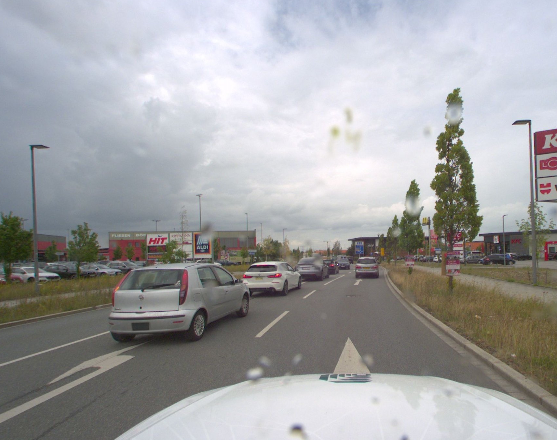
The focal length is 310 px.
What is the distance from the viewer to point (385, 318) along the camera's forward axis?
7314 mm

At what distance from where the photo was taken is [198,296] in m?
6.20

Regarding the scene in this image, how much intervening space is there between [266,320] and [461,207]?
24.1 feet

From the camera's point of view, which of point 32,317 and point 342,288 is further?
point 342,288

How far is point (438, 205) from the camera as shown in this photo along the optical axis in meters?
10.1

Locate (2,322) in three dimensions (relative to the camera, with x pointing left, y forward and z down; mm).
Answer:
(7547, 10313, 2910)

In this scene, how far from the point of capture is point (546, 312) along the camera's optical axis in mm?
5918

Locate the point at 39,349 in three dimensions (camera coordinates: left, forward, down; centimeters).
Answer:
(429, 658, 240)

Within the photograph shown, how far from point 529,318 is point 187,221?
29.7 meters

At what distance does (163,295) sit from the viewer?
19.7ft

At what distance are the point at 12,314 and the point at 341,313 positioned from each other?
11.1 m

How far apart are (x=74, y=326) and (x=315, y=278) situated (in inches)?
543

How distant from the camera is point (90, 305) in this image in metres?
13.1

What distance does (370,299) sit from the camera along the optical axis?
1088 centimetres

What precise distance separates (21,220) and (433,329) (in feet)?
92.4

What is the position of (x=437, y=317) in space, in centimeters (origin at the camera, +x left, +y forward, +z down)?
(-374, 665, 226)

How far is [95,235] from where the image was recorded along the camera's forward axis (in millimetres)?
29647

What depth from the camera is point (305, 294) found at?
13.3 meters

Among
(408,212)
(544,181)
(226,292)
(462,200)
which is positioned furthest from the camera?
(544,181)

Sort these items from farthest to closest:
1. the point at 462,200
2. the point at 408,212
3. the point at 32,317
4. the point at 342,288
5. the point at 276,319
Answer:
the point at 408,212 > the point at 342,288 > the point at 32,317 > the point at 462,200 > the point at 276,319

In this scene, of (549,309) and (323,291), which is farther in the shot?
(323,291)

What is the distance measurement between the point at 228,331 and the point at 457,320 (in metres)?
4.91

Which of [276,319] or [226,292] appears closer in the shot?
[226,292]
